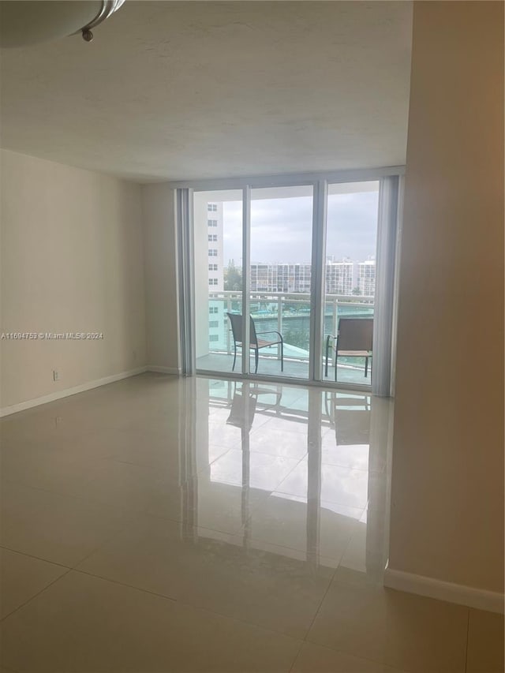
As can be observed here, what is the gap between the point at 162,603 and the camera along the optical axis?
6.57 feet

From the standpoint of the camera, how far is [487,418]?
6.30 feet

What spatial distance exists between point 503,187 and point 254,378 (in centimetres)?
460

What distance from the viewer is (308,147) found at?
165 inches

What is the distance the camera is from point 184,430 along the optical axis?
418cm

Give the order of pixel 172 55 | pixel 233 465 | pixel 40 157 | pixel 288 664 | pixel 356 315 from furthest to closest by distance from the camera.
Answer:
pixel 356 315 → pixel 40 157 → pixel 233 465 → pixel 172 55 → pixel 288 664

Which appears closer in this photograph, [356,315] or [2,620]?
[2,620]

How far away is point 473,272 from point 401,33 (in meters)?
1.19

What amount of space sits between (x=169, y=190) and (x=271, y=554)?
4.94m

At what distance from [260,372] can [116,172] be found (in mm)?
3034

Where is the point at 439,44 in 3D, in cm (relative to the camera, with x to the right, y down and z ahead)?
(73, -113, 183)

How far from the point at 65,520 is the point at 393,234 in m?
4.13

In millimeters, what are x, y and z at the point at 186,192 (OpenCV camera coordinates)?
(-850, -1852, 6066)

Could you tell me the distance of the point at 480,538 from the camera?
198 cm

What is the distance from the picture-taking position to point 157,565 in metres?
2.26

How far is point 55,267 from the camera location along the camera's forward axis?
198 inches

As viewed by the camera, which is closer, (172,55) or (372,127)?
(172,55)

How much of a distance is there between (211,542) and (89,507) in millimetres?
835

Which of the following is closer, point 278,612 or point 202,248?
point 278,612

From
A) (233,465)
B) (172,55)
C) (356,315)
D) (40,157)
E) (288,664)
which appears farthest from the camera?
(356,315)

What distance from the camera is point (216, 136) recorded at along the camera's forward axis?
3840mm

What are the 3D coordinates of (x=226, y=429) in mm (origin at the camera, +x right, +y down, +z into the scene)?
(-237, 834, 4211)

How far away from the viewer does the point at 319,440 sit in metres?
3.94
